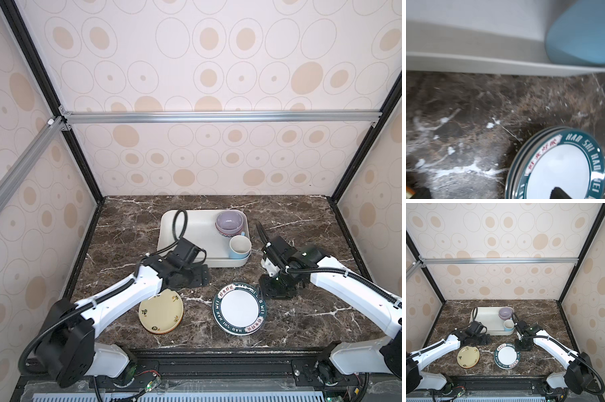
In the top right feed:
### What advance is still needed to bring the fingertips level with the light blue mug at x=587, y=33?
~10.7 cm

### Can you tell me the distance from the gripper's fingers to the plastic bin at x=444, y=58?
~9.7 cm

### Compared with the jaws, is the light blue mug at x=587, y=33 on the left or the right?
right

